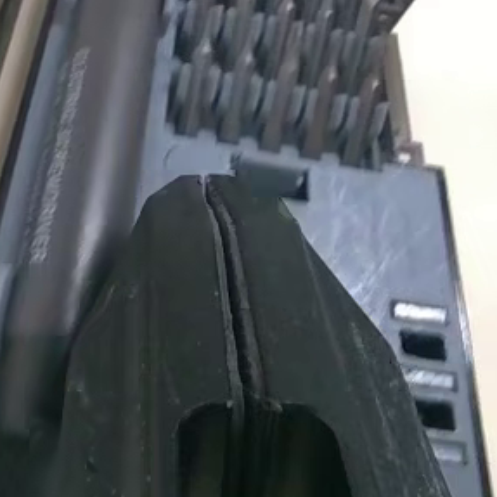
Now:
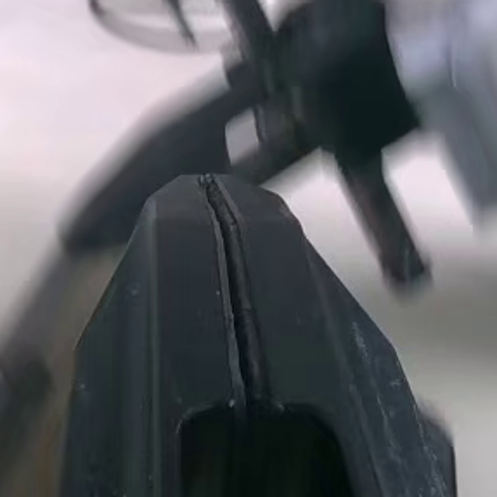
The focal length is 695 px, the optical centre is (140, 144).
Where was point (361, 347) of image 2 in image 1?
on the gripper
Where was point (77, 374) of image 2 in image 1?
on the gripper
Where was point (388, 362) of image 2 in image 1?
on the gripper
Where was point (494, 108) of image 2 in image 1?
out of view
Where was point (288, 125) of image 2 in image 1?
out of view
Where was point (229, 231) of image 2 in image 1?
on the gripper
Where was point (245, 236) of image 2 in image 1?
on the gripper
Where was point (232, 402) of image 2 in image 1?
on the gripper
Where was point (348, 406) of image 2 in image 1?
on the gripper
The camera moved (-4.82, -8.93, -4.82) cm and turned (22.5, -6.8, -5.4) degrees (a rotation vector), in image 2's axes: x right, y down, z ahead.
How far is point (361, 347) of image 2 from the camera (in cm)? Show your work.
In image 1: it moves with the camera, so can't triangulate
Depth ~ 6.4 cm
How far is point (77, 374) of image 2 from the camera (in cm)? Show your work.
In image 1: it moves with the camera, so can't triangulate
Depth ~ 6.6 cm
